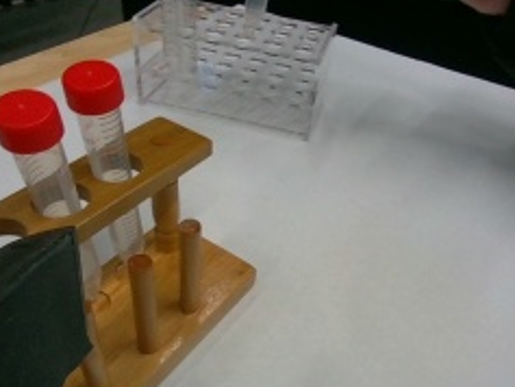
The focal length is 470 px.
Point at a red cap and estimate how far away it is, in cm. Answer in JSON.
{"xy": [92, 85], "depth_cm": 16.6}
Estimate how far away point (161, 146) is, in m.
0.22
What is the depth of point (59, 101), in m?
0.41
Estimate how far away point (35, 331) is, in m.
0.07
